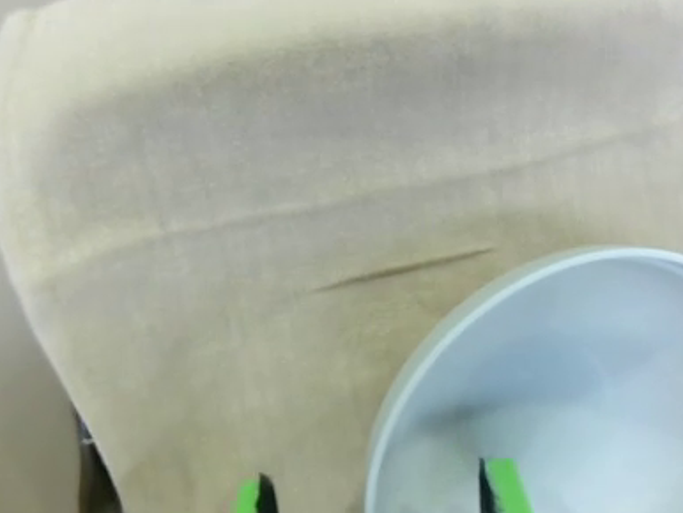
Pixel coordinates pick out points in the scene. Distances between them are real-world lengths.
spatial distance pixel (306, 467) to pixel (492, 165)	10.2 cm
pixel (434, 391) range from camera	15.3 cm
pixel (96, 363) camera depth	16.1 cm
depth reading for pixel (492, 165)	17.8 cm
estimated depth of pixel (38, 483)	17.3 cm
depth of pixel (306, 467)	17.9 cm
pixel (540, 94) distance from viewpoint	17.4 cm
